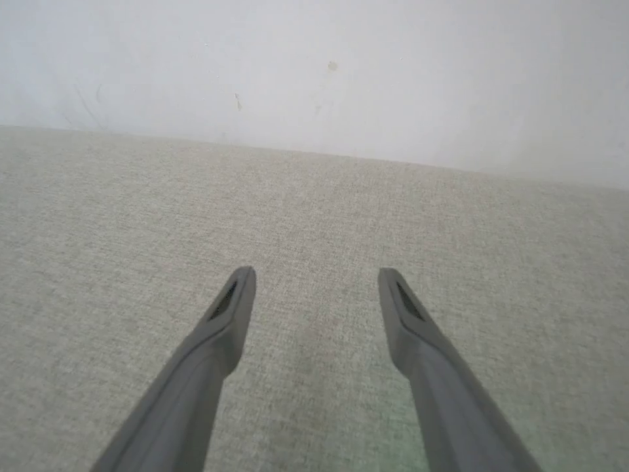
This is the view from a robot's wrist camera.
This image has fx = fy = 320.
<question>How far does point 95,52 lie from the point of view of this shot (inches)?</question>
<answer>around 15.7 inches</answer>
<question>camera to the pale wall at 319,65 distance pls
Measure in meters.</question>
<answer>around 0.334 meters</answer>
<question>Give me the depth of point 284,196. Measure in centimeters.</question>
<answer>around 22.4 centimeters</answer>
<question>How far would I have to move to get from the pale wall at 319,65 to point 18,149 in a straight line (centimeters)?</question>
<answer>around 31.0 centimeters</answer>
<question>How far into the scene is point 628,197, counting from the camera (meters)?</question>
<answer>around 0.229 meters</answer>
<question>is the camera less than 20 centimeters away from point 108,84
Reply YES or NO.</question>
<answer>NO</answer>
